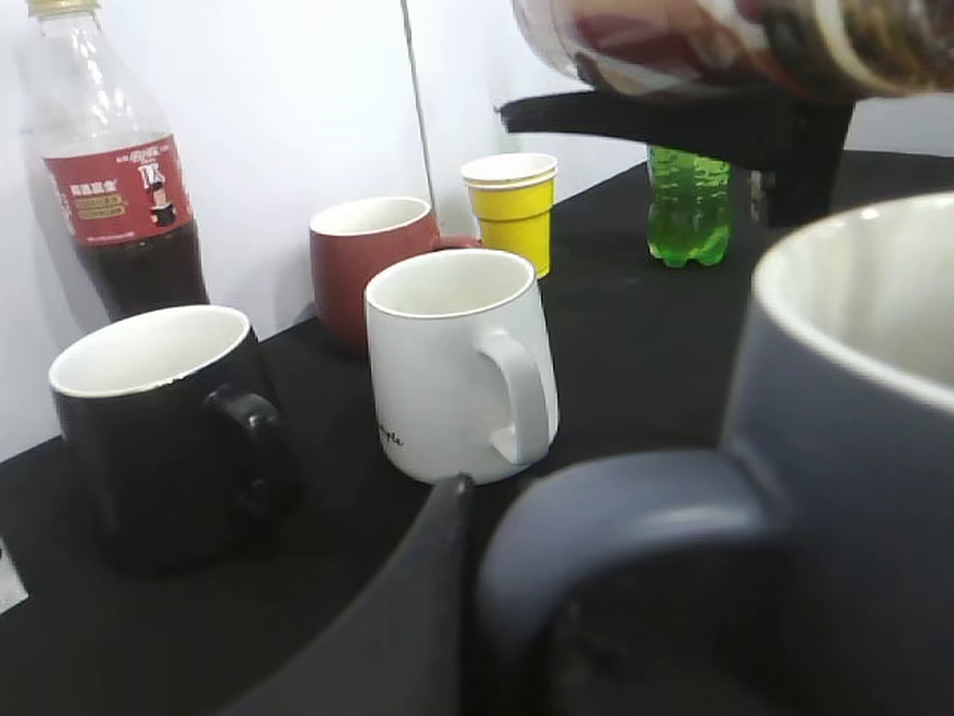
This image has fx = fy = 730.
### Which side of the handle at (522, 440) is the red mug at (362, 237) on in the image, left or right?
Left.

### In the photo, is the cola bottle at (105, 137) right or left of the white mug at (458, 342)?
Left.

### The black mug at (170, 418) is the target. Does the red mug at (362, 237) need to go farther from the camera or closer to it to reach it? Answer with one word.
Closer.

